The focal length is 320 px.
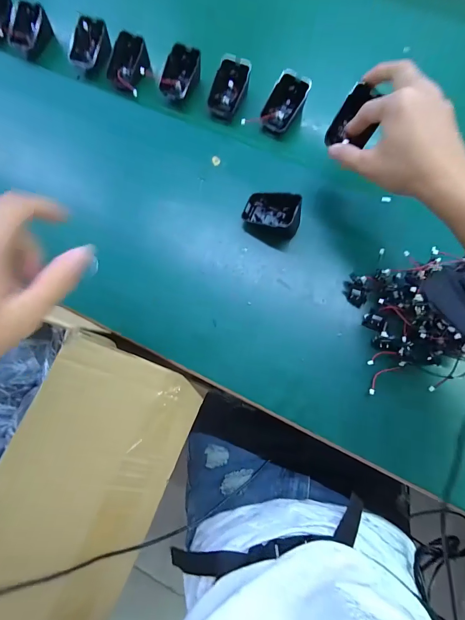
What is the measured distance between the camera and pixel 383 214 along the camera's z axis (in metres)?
0.408

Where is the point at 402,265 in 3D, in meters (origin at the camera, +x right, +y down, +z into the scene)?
(0.205, -0.053, 0.385)

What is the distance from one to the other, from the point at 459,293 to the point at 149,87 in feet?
1.603

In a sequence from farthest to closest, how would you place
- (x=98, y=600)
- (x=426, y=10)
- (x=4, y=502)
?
(x=426, y=10)
(x=98, y=600)
(x=4, y=502)

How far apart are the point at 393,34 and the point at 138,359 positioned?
36.98 inches

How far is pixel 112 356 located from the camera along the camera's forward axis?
0.334 meters

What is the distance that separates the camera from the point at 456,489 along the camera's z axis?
0.316 m

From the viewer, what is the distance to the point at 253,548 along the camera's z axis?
1.253ft

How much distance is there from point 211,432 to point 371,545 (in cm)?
25.9

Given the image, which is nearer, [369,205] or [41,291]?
[41,291]

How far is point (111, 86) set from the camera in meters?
0.482

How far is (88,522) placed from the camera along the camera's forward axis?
1.068 ft

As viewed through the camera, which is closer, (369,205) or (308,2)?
(369,205)

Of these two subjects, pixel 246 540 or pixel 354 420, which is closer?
pixel 354 420

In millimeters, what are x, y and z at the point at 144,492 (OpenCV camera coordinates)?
(-100, 207, 361)

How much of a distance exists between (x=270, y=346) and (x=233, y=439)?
0.231 metres

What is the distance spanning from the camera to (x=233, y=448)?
1.611 ft

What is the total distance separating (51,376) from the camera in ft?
0.971

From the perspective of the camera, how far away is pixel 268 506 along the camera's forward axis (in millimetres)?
419

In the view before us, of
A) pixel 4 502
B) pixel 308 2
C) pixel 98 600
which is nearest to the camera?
pixel 4 502

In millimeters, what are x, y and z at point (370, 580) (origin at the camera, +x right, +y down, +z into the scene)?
(143, 281, 331)

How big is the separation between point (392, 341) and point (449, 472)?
13.8cm

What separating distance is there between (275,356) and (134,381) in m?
0.160
